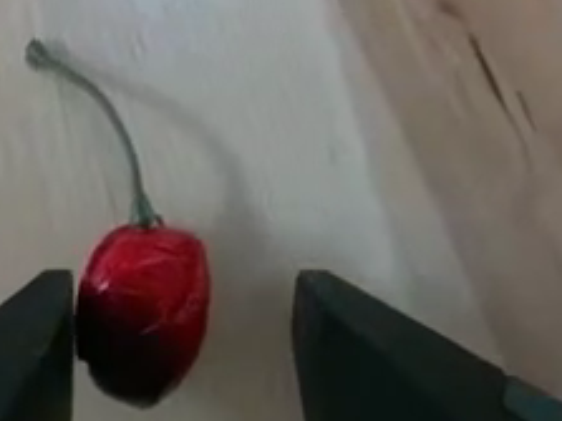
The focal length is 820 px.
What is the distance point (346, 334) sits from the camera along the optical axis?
9.0cm

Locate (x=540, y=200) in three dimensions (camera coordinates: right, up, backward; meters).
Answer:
(0.037, 0.002, -0.130)

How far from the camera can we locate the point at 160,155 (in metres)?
0.121

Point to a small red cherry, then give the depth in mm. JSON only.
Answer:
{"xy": [144, 311], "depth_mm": 99}

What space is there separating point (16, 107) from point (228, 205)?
0.115ft

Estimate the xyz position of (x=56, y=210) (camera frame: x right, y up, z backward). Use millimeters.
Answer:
(-33, 0, -118)

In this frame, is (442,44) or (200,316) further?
(442,44)

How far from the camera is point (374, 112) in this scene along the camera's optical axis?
0.415 feet

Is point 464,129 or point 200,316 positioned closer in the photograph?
point 200,316

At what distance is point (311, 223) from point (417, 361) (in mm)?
44

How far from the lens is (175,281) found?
0.100m

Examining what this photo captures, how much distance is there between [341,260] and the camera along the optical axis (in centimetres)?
12.4

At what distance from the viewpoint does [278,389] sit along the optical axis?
0.121 metres

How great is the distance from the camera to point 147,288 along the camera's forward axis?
9.9 centimetres

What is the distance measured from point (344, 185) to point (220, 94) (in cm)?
2.3

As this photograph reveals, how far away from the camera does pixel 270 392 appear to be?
0.397 ft
